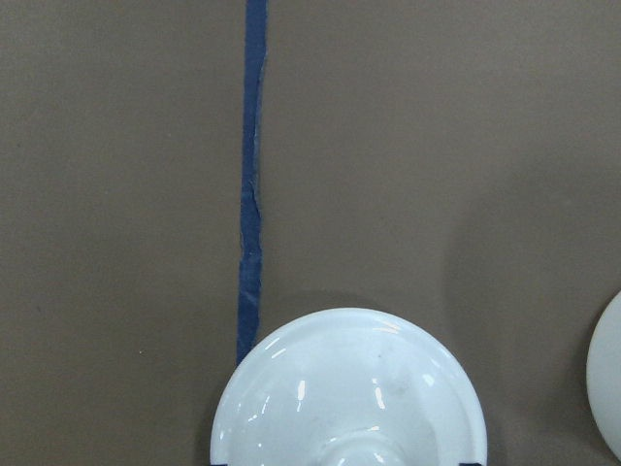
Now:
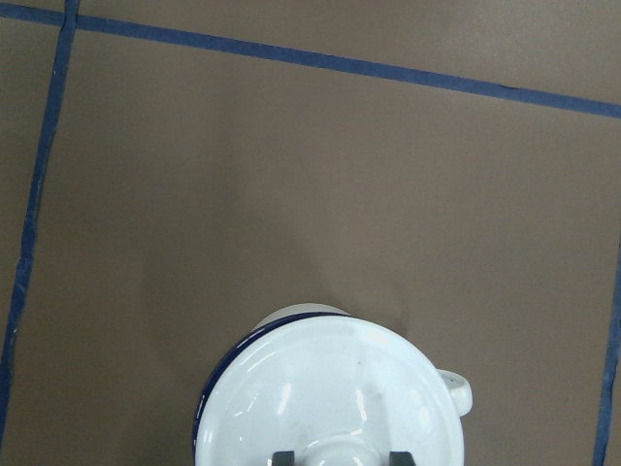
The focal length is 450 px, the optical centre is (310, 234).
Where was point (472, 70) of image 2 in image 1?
out of view
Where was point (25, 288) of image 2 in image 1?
[256, 299]
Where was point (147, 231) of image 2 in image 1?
[423, 189]
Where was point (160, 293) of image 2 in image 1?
[457, 279]
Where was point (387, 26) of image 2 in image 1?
out of view
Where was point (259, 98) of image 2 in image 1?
out of view
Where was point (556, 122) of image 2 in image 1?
out of view
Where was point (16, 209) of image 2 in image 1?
[227, 180]
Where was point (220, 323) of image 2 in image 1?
[552, 312]
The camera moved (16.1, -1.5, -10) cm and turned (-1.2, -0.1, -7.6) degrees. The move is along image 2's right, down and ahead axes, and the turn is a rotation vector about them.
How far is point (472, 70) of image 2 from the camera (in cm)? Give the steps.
In image 1: out of view, so can't triangulate
Depth ≈ 31.2 cm
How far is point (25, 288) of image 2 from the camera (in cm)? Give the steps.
In image 1: (256, 299)
Lens distortion: small
Corrected for the turn = (256, 299) rotated by (1.2, 0.1, 7.6) degrees = (249, 282)
Shift in x = 249 - 25 = 224 px
Pixels from centre = 249 - 310 = -61 px
Depth = (focal length × move right - pixels from centre × move ahead) / shift = (450 × 16.1 - (-61) × (-10)) / 224 = (7245 - 610) / 224 = 6635 / 224 = 29.6 cm
